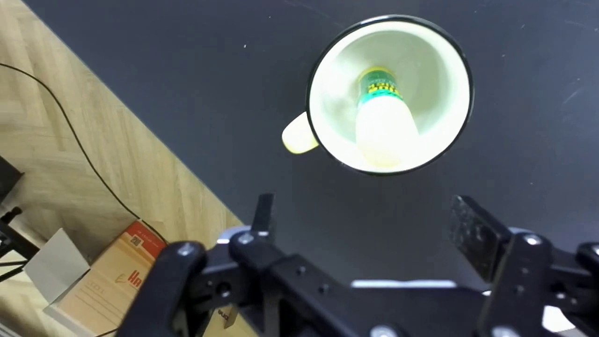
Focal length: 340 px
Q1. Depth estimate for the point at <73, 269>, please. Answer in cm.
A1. 111.9 centimeters

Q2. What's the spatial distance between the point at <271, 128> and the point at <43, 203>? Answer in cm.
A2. 147.3 centimeters

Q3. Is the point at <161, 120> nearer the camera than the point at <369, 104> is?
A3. no

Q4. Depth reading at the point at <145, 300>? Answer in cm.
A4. 8.7 centimeters

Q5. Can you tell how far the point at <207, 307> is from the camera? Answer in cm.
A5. 11.4 centimeters

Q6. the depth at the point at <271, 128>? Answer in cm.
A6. 30.8 centimeters

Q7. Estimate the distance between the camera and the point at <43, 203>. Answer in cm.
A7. 137.4 centimeters

